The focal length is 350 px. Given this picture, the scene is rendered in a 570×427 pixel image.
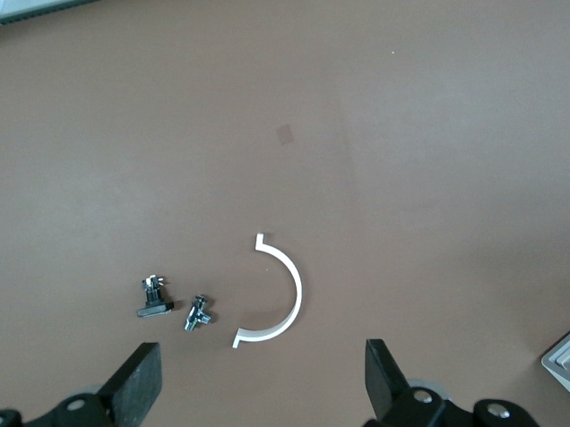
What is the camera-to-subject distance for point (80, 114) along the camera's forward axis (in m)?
0.580

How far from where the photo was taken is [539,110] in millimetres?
547

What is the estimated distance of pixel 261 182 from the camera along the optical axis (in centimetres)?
57.3

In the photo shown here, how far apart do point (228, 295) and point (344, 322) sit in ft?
0.659

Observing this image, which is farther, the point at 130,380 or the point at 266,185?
the point at 266,185

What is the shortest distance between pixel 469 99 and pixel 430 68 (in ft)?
0.261

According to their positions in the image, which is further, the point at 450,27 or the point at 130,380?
the point at 450,27

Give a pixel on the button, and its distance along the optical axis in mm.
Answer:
(155, 300), 575 mm

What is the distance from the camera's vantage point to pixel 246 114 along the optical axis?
56.8 cm

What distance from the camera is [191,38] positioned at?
56.5 cm

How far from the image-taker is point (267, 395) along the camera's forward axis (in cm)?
59.1

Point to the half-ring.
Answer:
(298, 290)

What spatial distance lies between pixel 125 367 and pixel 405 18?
613 mm

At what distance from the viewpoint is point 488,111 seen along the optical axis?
1.809ft

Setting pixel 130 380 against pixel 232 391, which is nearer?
pixel 130 380

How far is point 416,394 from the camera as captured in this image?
10.5cm

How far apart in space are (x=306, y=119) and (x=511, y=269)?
0.416m

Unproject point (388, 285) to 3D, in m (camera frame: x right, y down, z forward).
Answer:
(0.171, 0.119, 0.572)

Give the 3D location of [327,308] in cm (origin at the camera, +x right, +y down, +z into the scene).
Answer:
(7.1, 15.9, 57.9)
